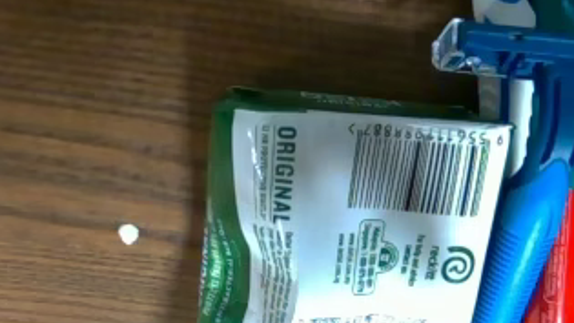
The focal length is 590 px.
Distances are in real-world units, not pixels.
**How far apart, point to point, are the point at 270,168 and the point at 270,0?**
1.7 inches

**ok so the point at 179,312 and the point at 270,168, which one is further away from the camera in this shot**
the point at 179,312

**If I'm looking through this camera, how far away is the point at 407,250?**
4.6 inches

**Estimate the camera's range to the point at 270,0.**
5.2 inches

